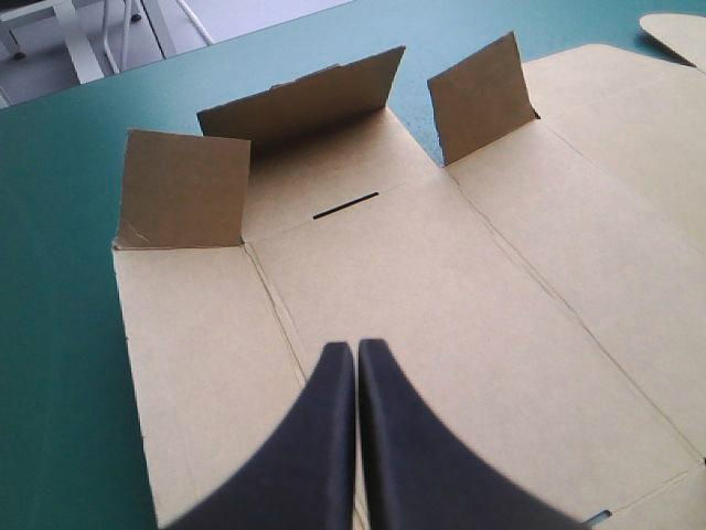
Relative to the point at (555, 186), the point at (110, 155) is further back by 110 mm.
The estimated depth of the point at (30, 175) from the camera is 543 mm.
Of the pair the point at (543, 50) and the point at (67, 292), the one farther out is the point at (543, 50).
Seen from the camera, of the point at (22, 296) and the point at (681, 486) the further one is the point at (22, 296).
